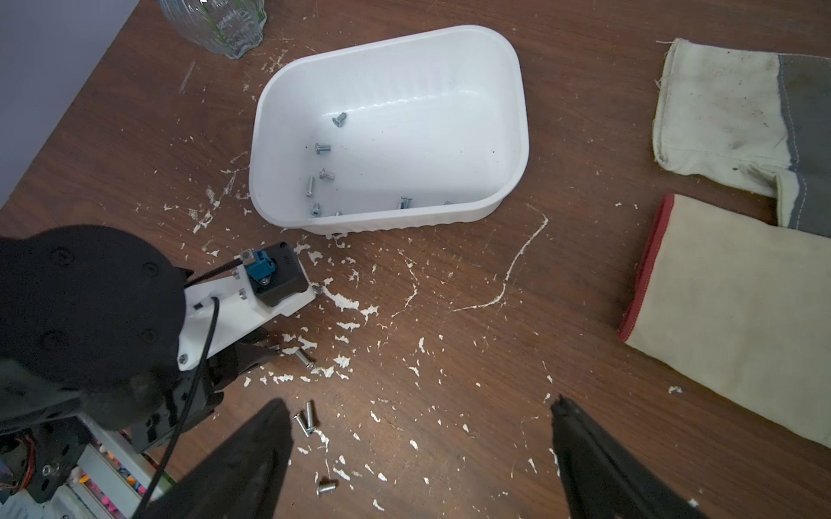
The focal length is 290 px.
From the jaws, how far left or right is the single screw in centimeters? Use a full sentence.
Measured left/right from the fingertips, the single screw sits 8cm left.
Give the along-axis distance from the fingertip plane to the white box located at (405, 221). Use centimeters. Use a full sentence.
Along where the gripper points, the separation between its tips and the white box is 18cm.
How far should the end effector advance along its axis to be level with the single screw in centimeters? Use a full sentence.
Ignoring sideways offset, the single screw is ahead of the fingertips along the gripper's axis by 8cm.
Vertical misalignment, gripper frame, to the single screw: how much and which way in centimeters? Use a full sentence.
Aligning the fingers with the single screw, as seen in the wrist camera, takes a vertical move of 20cm down.
